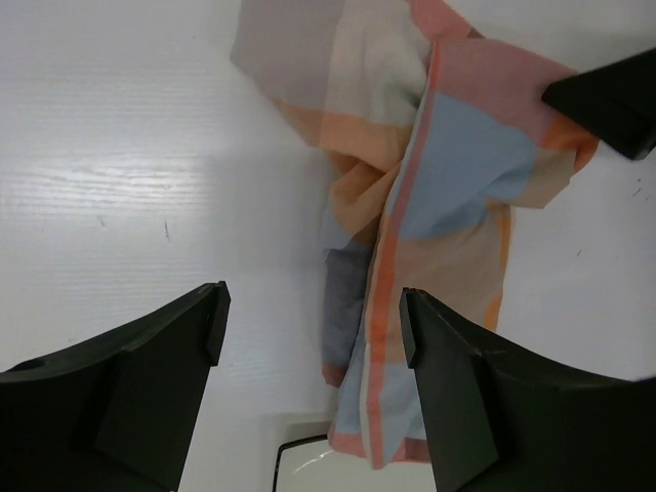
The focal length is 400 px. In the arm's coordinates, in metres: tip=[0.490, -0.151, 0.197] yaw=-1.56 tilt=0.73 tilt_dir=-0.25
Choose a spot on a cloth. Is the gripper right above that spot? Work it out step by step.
Cloth: at (434, 127)
Going straight down, the gripper lands at: (271, 232)
Offset right in the picture ≈ 0.102 m
Offset up in the picture ≈ 0.075 m
Picture right, in the arm's axes = (cos(yaw), sin(yaw)) = (cos(-1.56), sin(-1.56)) = (0.011, -1.000)
Picture up, in the arm's axes = (-sin(yaw), cos(yaw)) = (1.000, 0.011)
Move = offset right × picture right + offset up × picture up = 0.102 × (0.011, -1.000) + 0.075 × (1.000, 0.011) = (0.076, -0.101) m
New position = tip + move = (0.490, -0.151) + (0.076, -0.101) = (0.566, -0.252) m
Length of the move = √(0.076² + (-0.101)²) = 0.126 m
Lined up (within 0.02 m)? 0.126 ≥ 0.02, so no
